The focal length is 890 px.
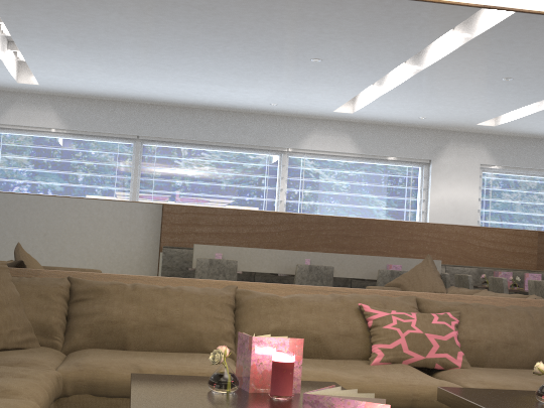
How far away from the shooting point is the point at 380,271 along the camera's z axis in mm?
4057

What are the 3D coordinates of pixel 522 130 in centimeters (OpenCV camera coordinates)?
(297, -87, 1056)

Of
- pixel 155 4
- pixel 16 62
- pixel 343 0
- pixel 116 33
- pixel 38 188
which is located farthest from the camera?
pixel 38 188

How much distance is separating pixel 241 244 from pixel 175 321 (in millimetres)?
562

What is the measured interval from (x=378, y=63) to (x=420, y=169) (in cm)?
364

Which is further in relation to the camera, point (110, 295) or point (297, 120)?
point (297, 120)

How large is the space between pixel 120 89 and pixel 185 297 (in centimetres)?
628

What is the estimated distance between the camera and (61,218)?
3.85 meters

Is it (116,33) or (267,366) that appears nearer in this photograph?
(267,366)

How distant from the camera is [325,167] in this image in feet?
35.6

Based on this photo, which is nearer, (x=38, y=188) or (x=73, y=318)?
(x=73, y=318)

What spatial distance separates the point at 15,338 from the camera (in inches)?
129

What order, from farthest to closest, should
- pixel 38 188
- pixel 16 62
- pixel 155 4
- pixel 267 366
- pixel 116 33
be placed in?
pixel 38 188 > pixel 16 62 > pixel 116 33 > pixel 155 4 > pixel 267 366

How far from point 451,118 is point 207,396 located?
8.06 m

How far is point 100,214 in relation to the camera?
12.7ft

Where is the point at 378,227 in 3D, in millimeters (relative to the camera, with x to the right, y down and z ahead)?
(485, 106, 4068)

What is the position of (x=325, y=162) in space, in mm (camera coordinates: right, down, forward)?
(656, -503, 10835)

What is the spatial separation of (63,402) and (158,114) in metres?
7.62

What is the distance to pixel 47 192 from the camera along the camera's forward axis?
10319 mm

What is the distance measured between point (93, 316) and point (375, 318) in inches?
44.7

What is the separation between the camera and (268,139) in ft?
34.7

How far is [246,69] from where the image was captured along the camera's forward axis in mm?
8107

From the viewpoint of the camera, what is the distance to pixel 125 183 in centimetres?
1046
